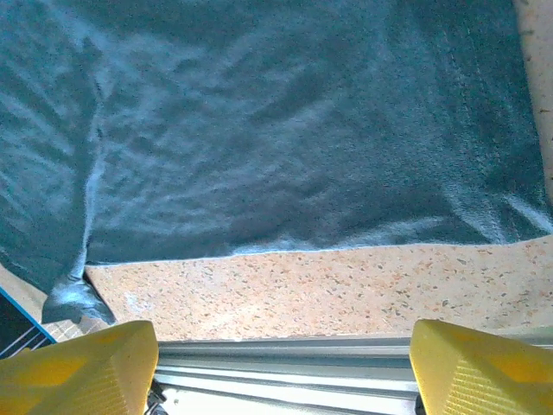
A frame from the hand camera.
<question>From where this photo was taken, how far away is the spot at (363,160)? Answer in cm. Round it. Number only.</question>
<answer>14</answer>
<question>depth check: the spot at (160,330) beyond the spot at (285,338)? Yes or no?</question>
<answer>Yes</answer>
<question>Depth ordering question: the spot at (283,52) in front of the spot at (134,50) relative to the camera? Yes or no?</question>
<answer>Yes</answer>
<question>How far from the camera would you say the spot at (134,194) is? Answer in cm. Round it. Number only.</question>
<answer>24</answer>
<question>Tell me the distance from the viewpoint to the spot at (178,148). Answer in cm. Round it. Number only.</question>
<answer>19</answer>
